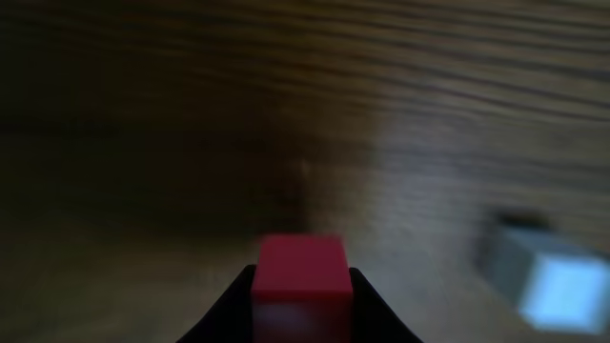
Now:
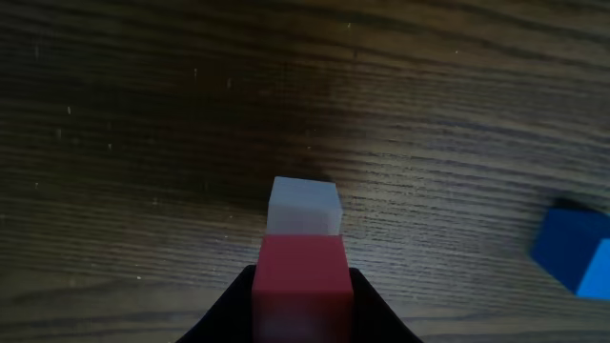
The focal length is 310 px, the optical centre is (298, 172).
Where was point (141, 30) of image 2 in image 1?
[397, 88]
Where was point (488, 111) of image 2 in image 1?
out of view
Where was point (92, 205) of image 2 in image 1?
hidden
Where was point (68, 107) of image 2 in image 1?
[305, 163]
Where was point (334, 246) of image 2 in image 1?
on the gripper
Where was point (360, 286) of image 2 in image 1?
on the gripper
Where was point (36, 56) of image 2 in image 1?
[285, 114]
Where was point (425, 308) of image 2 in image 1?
out of view
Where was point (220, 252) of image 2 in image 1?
[429, 303]
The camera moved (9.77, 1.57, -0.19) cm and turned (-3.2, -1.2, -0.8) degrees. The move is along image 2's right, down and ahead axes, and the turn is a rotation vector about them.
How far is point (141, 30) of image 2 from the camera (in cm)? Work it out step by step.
Match in image 1: (397, 88)
Lens distortion: small
With the camera's turn undone = (397, 88) rotated by (3.2, 1.2, 0.8) degrees = (407, 70)
Shift in x = 407 − 141 = 266 px
Pixels from centre = 407 − 298 = 109 px
Depth = (focal length × move right − pixels from centre × move ahead) ÷ shift = (310 × 9.77 − 109 × (-0.19)) ÷ 266 = (3028.7 − (-20.71)) ÷ 266 = 3049.41 ÷ 266 = 11.5 cm
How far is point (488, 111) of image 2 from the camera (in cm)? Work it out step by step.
Match in image 1: out of view, so can't triangulate
Depth by eye ≈ 12.2 cm
